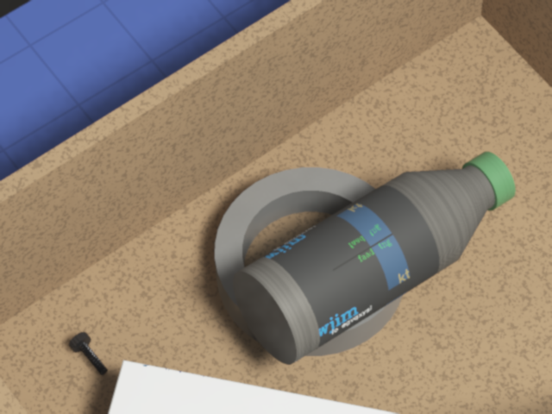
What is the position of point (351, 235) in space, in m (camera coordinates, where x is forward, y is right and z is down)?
(1.143, 0.039, 0.015)

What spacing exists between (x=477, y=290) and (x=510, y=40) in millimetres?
166

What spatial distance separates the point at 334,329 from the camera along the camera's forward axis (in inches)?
44.82

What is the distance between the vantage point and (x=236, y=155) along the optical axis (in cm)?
124.4

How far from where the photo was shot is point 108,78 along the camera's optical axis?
4.252ft

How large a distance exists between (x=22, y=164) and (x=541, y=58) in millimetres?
306

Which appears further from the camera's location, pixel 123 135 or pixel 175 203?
pixel 175 203

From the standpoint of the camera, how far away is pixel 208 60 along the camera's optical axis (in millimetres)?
1158

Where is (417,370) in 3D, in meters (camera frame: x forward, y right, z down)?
(1.196, 0.077, 0.089)

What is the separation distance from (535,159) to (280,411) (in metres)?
0.23

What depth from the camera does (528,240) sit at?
123.5 cm

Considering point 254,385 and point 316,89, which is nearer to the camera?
point 254,385

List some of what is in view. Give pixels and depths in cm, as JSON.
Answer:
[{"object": "bottle", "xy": [366, 255], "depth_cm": 113.9}]

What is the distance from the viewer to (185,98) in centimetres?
115.9

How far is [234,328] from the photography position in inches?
47.64

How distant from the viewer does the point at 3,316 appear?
1.21 meters

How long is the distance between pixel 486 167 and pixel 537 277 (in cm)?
7.7
